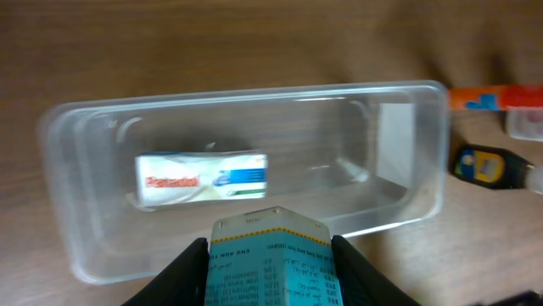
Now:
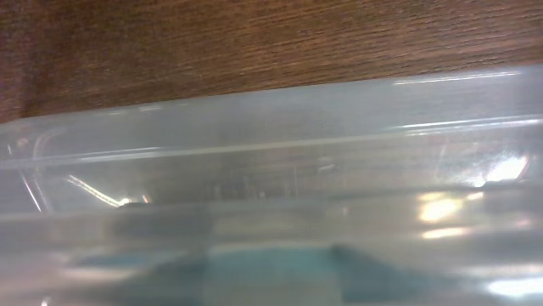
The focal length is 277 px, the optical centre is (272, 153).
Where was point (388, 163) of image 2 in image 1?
[276, 137]
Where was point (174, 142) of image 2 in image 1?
[184, 127]
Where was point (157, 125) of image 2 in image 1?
[178, 119]
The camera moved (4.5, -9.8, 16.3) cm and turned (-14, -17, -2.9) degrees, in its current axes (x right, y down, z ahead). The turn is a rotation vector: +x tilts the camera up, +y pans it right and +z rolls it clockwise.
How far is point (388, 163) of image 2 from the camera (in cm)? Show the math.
Match in image 1: (276, 137)
Lens distortion: small
Corrected for the turn = (276, 137) rotated by (14, 17, 2.9) degrees = (366, 66)
Disparity in y = 66 - 163 = -97 px
Pixels from centre = 66 - 153 = -87 px
Depth = (focal length * move down - pixels from centre * move ahead) / disparity = (277 * (-9.8) - (-87) * 16.3) / (-97) = (-2714.6 - (-1418.1)) / (-97) = -1296.5 / (-97) = 13.4 cm
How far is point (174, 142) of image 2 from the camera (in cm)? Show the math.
Match in image 1: (184, 127)
Lens distortion: small
Corrected for the turn = (184, 127) rotated by (14, 17, 2.9) degrees = (270, 56)
Disparity in x = 270 - 174 = 96 px
Pixels from centre = 270 - 272 = -2 px
Depth = (focal length * move right - pixels from centre * move ahead) / disparity = (277 * 4.5 - (-2) * 16.3) / 96 = (1246.5 - (-32.6)) / 96 = 1279.1 / 96 = 13.3 cm
